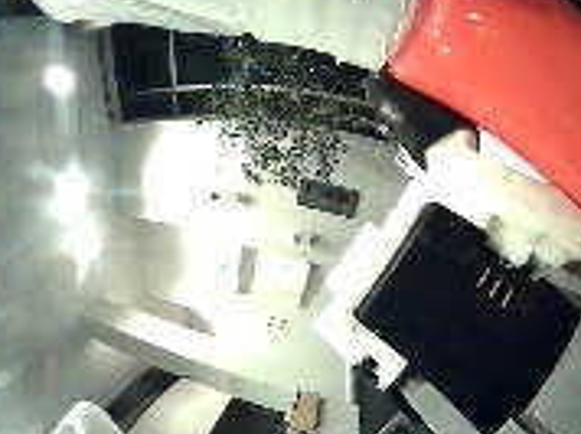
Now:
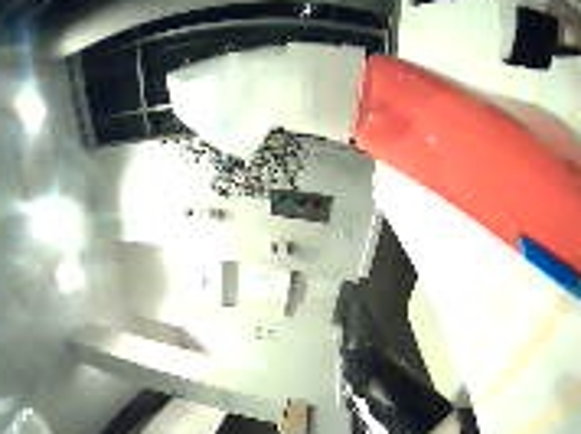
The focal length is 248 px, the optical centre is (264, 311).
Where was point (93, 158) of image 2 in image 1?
[117, 133]
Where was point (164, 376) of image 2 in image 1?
[175, 358]
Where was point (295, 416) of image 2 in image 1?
[305, 408]
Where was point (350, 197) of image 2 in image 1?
[377, 194]
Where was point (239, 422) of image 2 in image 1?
[243, 407]
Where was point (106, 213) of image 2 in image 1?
[127, 190]
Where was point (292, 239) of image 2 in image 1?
[315, 232]
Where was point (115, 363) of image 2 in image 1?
[126, 341]
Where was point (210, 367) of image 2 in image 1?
[222, 351]
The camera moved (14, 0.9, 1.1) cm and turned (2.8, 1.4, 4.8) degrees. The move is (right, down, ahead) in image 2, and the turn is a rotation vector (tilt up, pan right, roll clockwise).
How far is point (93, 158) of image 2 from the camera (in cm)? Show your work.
Same point in image 1: (117, 133)
Lens distortion: too large to triangulate
Estimated depth ≈ 298.2 cm
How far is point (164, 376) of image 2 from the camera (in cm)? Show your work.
Same point in image 1: (175, 358)
Lens distortion: small
Without the rotation = (175, 358) rotated by (-2.8, -1.4, -4.8) degrees = (172, 379)
Parallax in x = 172 - 164 = 8 px, too small to triangulate
Estimated depth ≈ 320.3 cm
